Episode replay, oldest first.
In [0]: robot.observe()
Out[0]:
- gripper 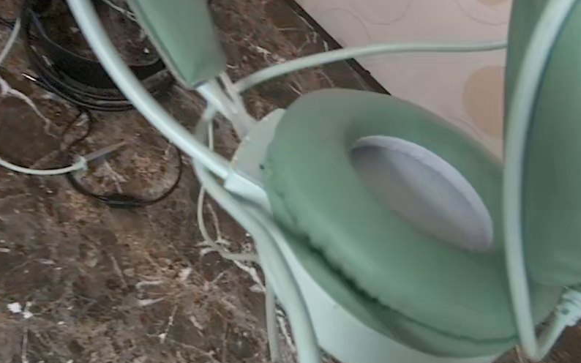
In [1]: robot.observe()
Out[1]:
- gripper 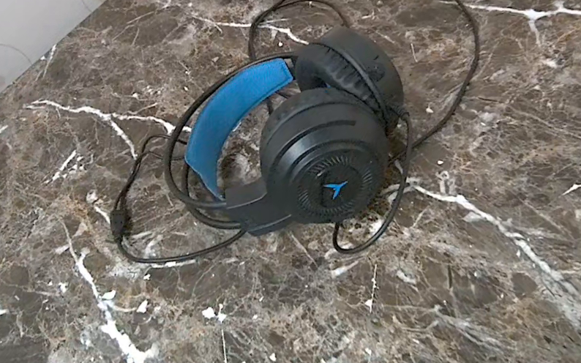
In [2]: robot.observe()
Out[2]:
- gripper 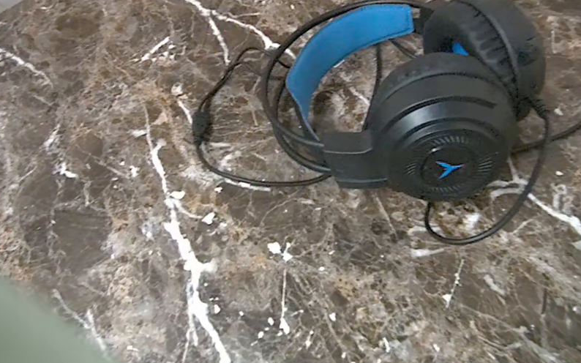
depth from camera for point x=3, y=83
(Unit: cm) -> ~55.8 cm
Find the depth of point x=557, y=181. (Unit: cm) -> ~35.8 cm
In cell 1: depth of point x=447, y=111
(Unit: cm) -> ~43.4 cm
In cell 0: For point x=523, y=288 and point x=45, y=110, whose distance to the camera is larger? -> point x=45, y=110
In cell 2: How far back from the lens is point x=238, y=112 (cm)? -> ~46.2 cm
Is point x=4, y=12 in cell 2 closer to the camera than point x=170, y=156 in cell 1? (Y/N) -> N
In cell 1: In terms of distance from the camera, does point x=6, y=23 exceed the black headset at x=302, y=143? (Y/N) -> Y
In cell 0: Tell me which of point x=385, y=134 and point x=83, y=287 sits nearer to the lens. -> point x=385, y=134
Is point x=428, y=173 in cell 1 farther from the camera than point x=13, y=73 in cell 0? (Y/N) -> N
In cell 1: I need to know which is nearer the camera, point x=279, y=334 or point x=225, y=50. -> point x=279, y=334
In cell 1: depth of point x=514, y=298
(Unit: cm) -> ~33.5 cm
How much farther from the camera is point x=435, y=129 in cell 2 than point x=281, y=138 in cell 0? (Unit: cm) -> 15.0 cm
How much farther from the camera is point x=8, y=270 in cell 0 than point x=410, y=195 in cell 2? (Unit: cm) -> 9.3 cm
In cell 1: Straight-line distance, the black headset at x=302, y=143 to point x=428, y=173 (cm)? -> ~12.7 cm
